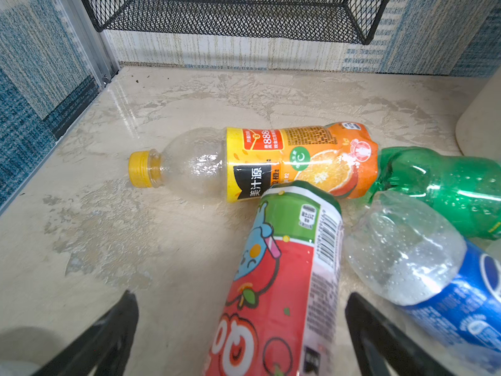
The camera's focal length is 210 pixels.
**Which way in the onboard image, up or down, gets the tool pointing at the green bottle at (x=483, y=199)?**
Up

**Measure the sideways offset of the green bottle at (x=483, y=199) from the jaws.**
Right: 17.1 centimetres

**How far ahead, along the approach direction, is the green bottle at (x=483, y=199) from the gripper fingers?**
Approx. 6.2 centimetres

